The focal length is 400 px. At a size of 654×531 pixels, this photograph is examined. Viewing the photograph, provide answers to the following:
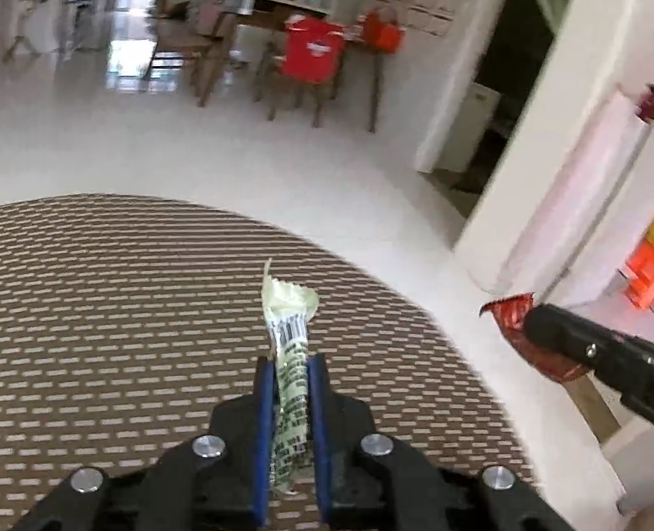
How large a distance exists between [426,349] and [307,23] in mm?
2695

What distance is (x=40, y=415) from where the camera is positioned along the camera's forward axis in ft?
0.542

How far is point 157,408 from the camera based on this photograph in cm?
19.9

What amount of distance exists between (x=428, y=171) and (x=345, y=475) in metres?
3.117

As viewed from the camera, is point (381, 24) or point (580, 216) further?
point (381, 24)

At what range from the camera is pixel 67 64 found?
9.155ft

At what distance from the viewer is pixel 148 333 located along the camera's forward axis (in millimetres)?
235

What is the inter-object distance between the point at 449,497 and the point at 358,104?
3.757 metres

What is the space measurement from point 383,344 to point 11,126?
101.63 inches

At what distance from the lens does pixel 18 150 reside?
155.9 centimetres

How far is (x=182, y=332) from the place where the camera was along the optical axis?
0.245 m

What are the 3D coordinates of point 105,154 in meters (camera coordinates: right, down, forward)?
(-1.145, -0.589, 1.770)

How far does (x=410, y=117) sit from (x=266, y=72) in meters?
1.484

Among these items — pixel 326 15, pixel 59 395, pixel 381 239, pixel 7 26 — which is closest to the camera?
pixel 59 395

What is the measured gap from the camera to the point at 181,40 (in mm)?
2591

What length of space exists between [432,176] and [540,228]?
1.429 meters

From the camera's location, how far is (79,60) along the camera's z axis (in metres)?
2.981

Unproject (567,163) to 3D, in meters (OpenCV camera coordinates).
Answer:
(1.062, -0.441, 1.458)

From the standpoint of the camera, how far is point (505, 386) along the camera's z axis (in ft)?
4.710

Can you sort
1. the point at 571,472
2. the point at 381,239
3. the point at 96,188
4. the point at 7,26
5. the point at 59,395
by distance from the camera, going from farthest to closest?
the point at 7,26 → the point at 381,239 → the point at 96,188 → the point at 571,472 → the point at 59,395

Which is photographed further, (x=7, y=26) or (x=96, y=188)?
(x=7, y=26)

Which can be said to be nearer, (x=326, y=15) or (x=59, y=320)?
(x=59, y=320)

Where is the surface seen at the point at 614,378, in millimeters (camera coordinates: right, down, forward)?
(132, 50, 139)
